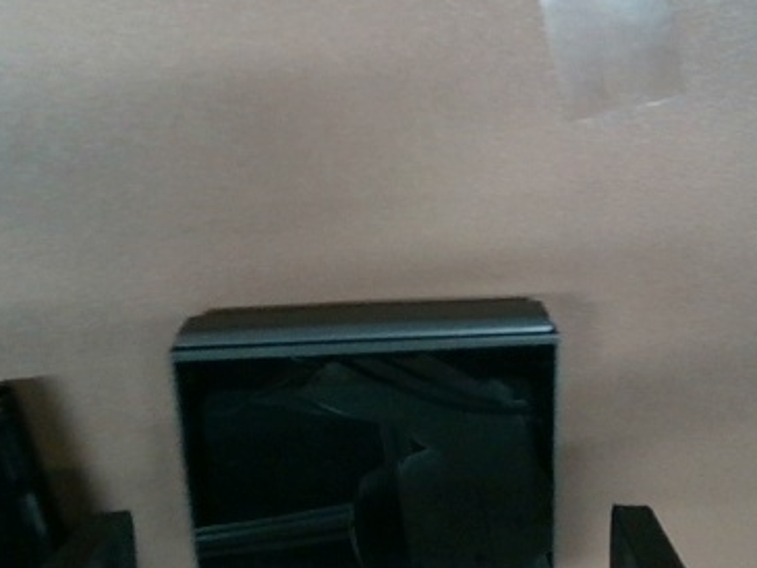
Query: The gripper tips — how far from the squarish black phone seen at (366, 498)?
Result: Around 1.4 cm
